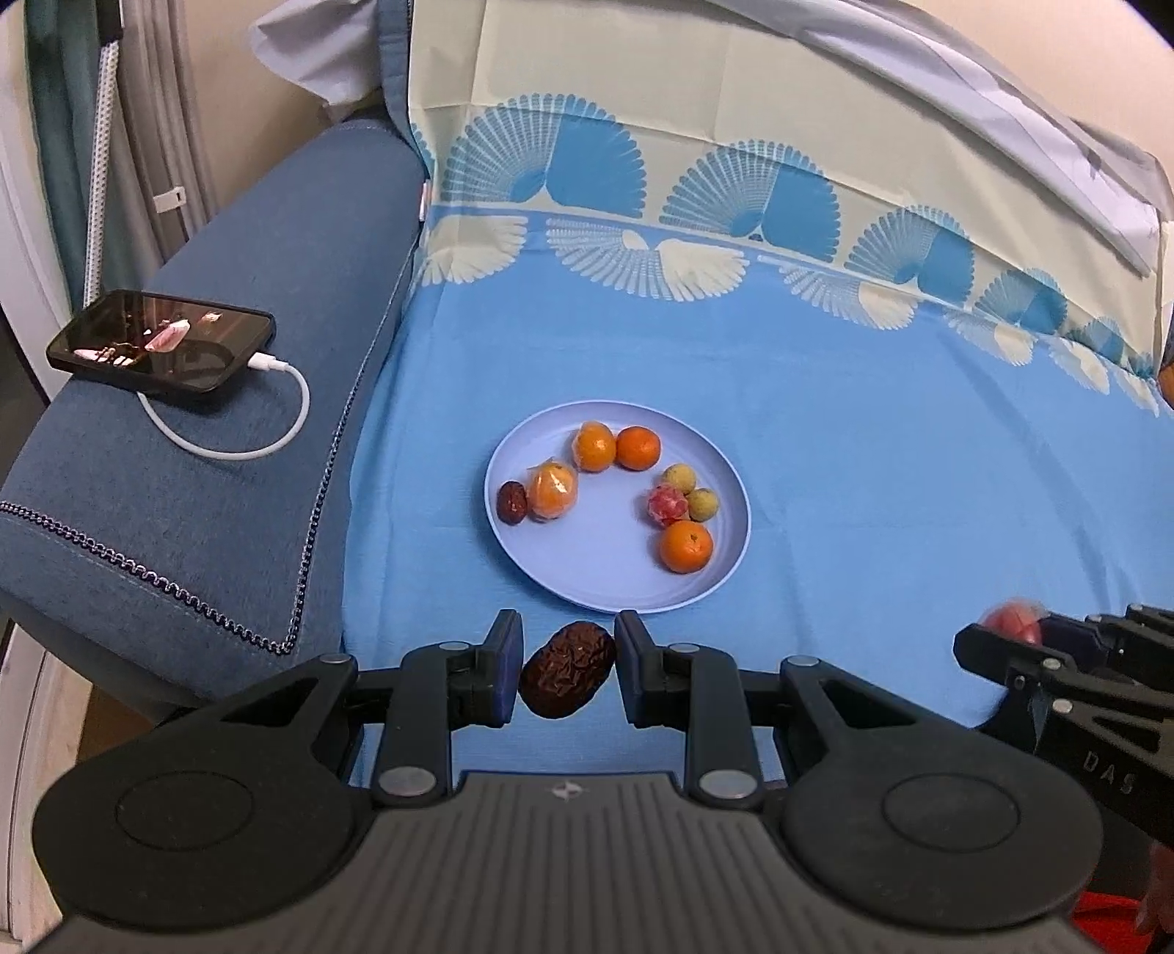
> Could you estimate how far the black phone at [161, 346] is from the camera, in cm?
24.0
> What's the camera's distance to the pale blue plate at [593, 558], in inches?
15.2
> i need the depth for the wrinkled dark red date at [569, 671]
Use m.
0.129
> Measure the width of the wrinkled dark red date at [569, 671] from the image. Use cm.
1.8
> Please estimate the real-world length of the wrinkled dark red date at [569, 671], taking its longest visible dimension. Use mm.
28
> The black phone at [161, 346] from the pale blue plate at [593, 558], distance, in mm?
318
